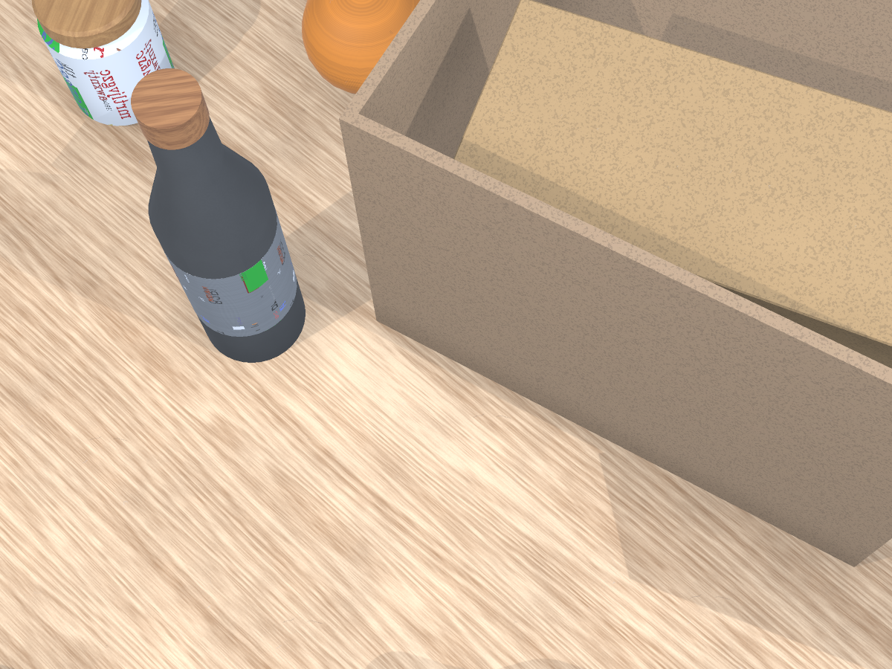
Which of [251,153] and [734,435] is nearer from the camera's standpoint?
[734,435]

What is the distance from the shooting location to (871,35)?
0.617 metres

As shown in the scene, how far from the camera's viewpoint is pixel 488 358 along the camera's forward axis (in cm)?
69.8

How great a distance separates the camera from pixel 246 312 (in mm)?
669

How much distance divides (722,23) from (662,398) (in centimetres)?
20.6

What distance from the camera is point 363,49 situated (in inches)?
29.24

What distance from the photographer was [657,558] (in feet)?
2.245

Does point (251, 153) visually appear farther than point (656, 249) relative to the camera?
Yes

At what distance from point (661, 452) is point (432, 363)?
0.464 feet

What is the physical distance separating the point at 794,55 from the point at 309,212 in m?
0.297

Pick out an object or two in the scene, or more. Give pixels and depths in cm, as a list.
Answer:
- bottle (217, 224): 59.2 cm

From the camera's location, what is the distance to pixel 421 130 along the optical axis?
0.630 m

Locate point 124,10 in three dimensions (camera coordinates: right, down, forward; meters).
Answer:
(-0.182, -0.184, 0.714)

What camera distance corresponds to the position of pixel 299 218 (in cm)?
76.9

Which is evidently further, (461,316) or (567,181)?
(461,316)

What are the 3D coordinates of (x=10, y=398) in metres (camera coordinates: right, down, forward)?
(-0.252, 0.037, 0.728)

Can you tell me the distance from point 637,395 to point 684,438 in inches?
1.54

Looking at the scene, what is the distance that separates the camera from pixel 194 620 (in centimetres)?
67.7
